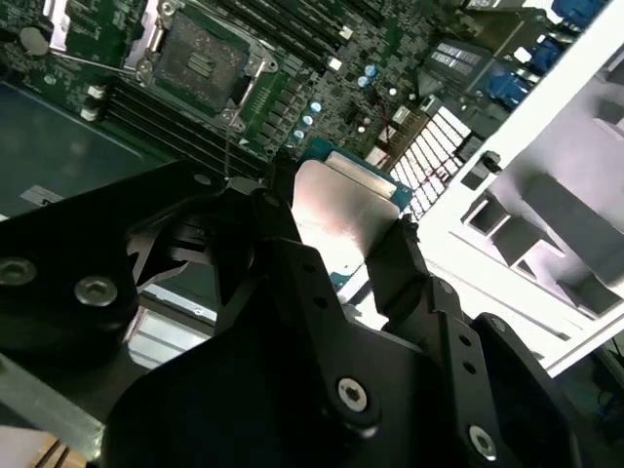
Is point 333,214 less than 10cm away from where the picture was taken? -> No.
Is point 351,307 more remote from the camera than point 560,187? -> No.
Measure how far point 560,187 and point 373,212 are from each other. -> Roughly 27.1cm.
I'm trying to figure out if point 456,338 or point 373,212 is closer to the camera. Which? -> Point 456,338.
Find the real distance, not the image one, between point 283,260 and point 333,214. -> Roughly 6.3cm.
Compute the norm of the vector from point 145,357 to point 351,307. -> Roughly 36.7cm.
